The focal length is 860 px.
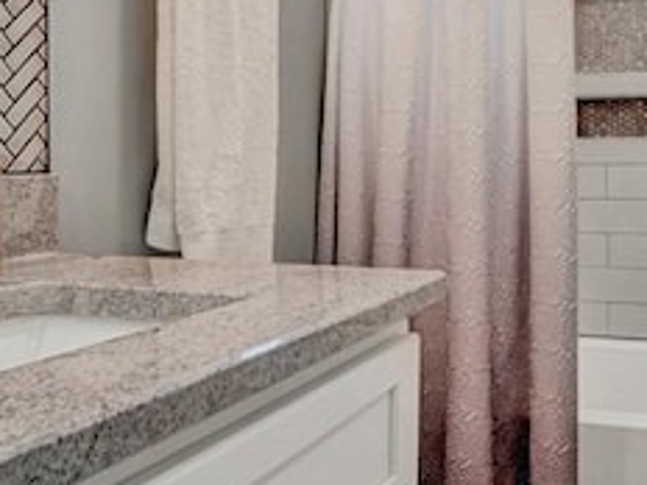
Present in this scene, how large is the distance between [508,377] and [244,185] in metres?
0.67

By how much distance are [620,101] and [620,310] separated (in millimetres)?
638

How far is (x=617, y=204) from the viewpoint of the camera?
249 centimetres

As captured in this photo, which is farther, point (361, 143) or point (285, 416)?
point (361, 143)

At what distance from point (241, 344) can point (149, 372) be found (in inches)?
3.3

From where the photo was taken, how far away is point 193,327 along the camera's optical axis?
72 centimetres

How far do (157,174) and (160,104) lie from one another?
0.38 feet

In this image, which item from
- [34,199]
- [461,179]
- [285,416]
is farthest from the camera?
[461,179]

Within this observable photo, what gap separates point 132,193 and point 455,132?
0.64 metres

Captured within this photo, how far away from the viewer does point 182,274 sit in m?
1.06

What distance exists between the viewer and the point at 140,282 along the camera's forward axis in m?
1.00

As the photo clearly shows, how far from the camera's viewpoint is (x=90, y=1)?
4.24 ft

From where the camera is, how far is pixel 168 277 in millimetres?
1039

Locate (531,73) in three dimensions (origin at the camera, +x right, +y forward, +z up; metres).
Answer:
(0.40, 1.60, 0.33)

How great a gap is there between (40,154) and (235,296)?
476 mm

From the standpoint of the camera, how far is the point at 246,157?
4.83 ft

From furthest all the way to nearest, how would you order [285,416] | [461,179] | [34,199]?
1. [461,179]
2. [34,199]
3. [285,416]

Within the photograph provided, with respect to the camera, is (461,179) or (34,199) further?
(461,179)

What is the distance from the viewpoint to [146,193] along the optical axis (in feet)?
4.67

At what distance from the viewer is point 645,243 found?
2463mm

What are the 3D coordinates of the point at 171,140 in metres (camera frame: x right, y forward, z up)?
(-0.22, 1.35, 0.16)

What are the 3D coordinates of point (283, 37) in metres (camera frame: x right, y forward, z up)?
(-0.08, 1.81, 0.43)
